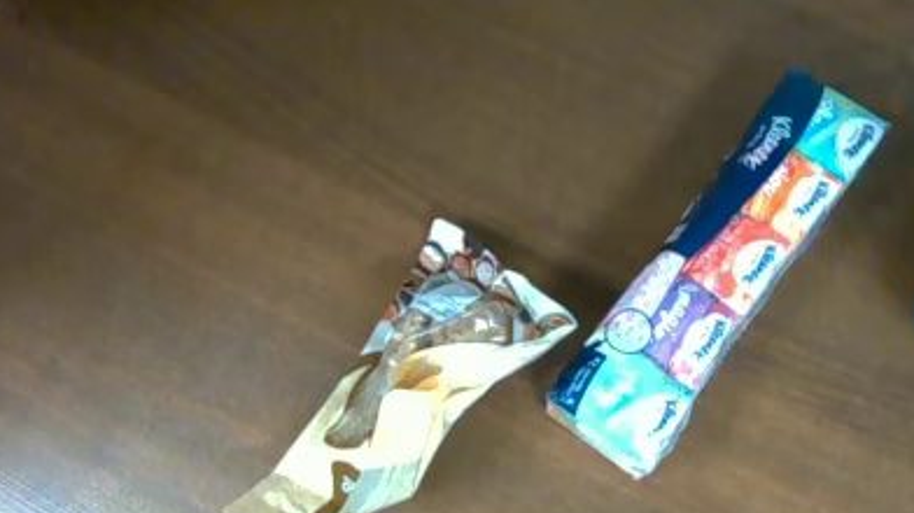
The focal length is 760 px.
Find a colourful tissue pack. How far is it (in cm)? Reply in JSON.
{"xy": [635, 376], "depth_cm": 42.1}
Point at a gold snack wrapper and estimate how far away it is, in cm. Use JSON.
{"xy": [469, 325], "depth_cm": 43.3}
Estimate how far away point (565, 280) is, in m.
0.497
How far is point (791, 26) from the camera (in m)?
0.546
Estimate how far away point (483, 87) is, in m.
0.528
